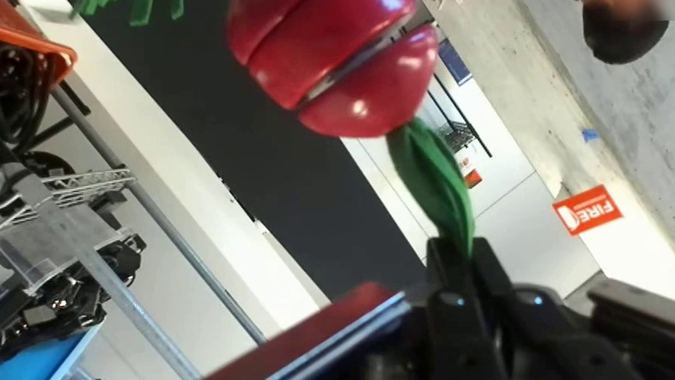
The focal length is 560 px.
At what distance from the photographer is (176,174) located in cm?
196.6

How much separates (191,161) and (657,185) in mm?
1739

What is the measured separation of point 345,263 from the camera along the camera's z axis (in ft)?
1.119

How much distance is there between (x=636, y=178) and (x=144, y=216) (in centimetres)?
165.5

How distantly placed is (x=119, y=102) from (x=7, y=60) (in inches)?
37.09

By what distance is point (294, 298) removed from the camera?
2145 mm

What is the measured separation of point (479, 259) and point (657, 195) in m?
2.169

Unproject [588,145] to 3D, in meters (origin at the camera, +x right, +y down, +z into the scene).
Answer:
(0.931, -0.167, 2.020)

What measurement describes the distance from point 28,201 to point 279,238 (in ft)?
1.976

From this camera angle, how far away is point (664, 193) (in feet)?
6.532

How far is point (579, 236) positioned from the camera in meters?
2.542

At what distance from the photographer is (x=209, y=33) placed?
32.1cm

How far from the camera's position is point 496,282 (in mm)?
131

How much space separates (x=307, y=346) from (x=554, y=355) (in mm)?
45

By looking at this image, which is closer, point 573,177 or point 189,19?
point 189,19

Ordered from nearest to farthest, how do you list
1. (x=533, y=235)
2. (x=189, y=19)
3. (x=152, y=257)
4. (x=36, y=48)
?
(x=189, y=19) < (x=36, y=48) < (x=152, y=257) < (x=533, y=235)

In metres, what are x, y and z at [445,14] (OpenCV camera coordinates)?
(0.468, -0.758, 2.412)

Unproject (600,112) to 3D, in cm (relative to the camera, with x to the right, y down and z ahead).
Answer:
(91.5, -27.0, 189.5)

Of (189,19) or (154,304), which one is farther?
(154,304)

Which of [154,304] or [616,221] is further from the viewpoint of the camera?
[616,221]

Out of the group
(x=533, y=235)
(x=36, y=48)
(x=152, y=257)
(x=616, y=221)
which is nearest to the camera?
(x=36, y=48)

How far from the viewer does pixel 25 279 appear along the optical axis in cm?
84.2

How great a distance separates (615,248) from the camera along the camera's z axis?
240.0 centimetres
